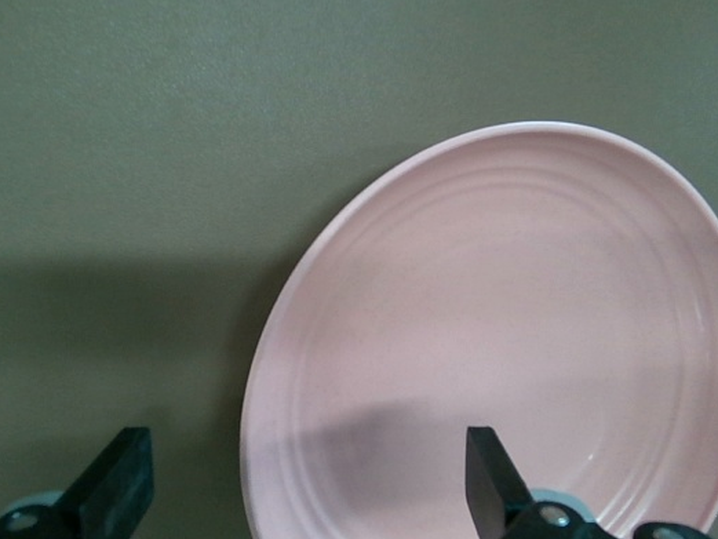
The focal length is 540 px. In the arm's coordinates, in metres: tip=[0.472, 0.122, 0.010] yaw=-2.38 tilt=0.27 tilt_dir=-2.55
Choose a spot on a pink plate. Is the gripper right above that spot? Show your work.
Pink plate: at (534, 283)
Going straight down, the gripper lands at: (301, 419)
Offset right in the image ≈ 0.092 m
Offset up in the image ≈ 0.038 m
Image right, in the arm's axes = (cos(yaw), sin(yaw)) = (cos(-2.38), sin(-2.38)) = (-0.724, -0.690)
Image up, in the arm's axes = (-sin(yaw), cos(yaw)) = (0.690, -0.724)
Move = offset right × image right + offset up × image up = 0.092 × (-0.724, -0.690) + 0.038 × (0.690, -0.724) = (-0.040, -0.091) m
New position = tip + move = (0.472, 0.122) + (-0.040, -0.091) = (0.432, 0.031) m
Distance to move = √((-0.040)² + (-0.091)²) = 0.099 m
Lined up (within 0.02 m)? 0.099 ≥ 0.02, so no
